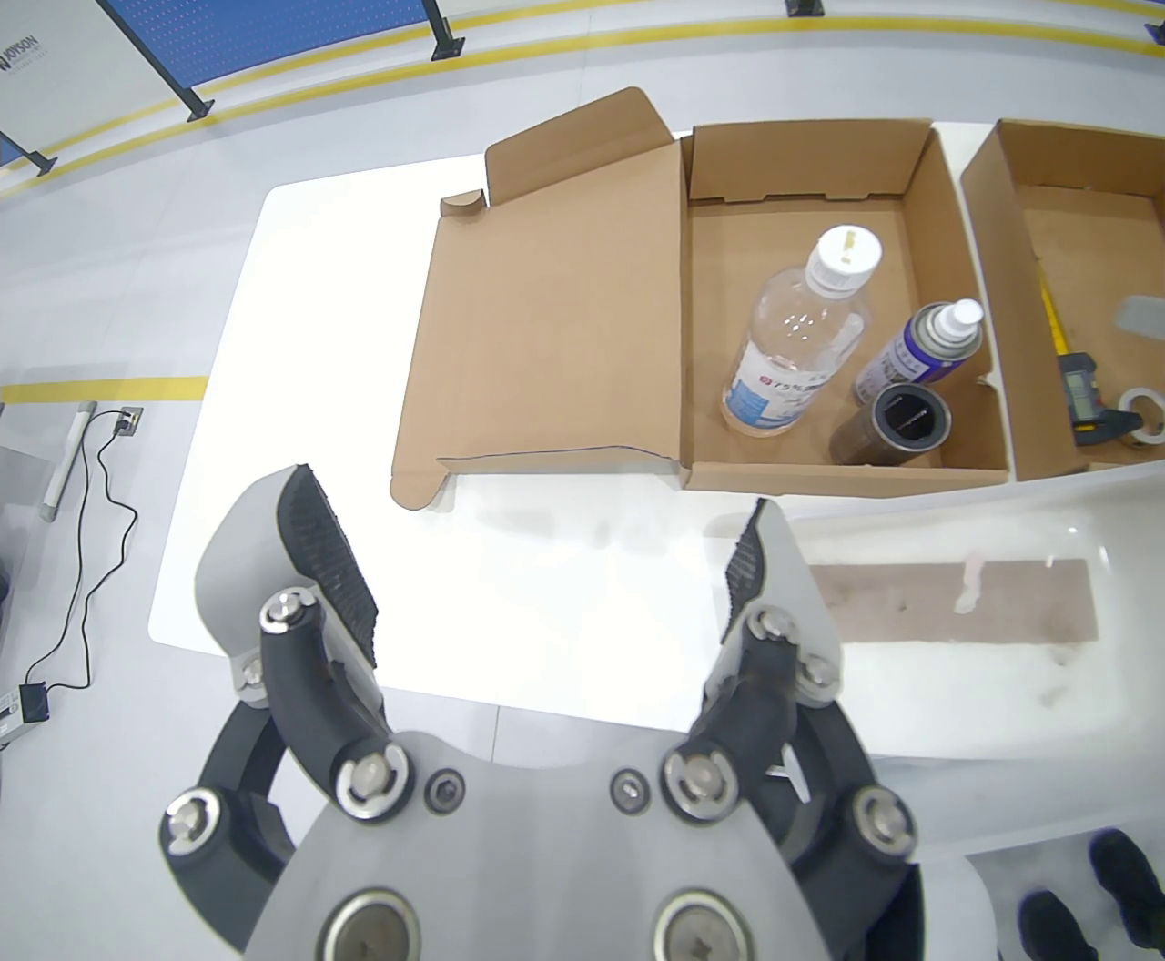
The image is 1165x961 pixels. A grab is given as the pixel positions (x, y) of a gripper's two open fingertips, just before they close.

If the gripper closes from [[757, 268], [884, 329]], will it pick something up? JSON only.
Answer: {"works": true}

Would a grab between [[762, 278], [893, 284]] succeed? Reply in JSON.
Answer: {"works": true}

